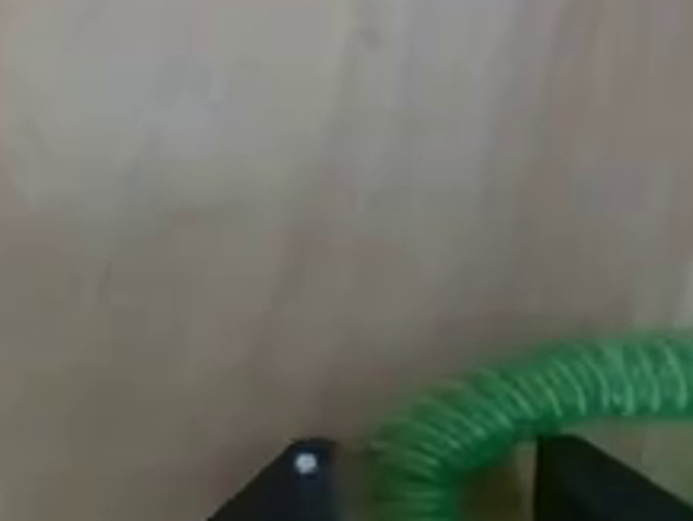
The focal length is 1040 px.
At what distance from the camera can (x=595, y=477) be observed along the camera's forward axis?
0.096 m

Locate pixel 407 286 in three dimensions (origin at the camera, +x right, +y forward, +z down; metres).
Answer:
(0.007, 0.123, 0.003)

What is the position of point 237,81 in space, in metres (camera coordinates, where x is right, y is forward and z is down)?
(-0.012, 0.122, -0.020)

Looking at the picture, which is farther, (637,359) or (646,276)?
(646,276)

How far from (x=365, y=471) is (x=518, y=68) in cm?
5.1

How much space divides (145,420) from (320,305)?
0.078 feet

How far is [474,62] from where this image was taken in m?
0.127

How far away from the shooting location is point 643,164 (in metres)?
0.130

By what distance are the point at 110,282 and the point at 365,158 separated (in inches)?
1.29

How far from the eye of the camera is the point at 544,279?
128mm

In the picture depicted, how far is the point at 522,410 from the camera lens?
108 millimetres

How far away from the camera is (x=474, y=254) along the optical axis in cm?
12.7

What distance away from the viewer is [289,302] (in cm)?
11.9

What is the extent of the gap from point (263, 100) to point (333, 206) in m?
0.015

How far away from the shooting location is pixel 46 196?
119 mm

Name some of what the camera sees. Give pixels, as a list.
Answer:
- green coil (617,455)

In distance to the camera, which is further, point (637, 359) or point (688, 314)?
point (688, 314)
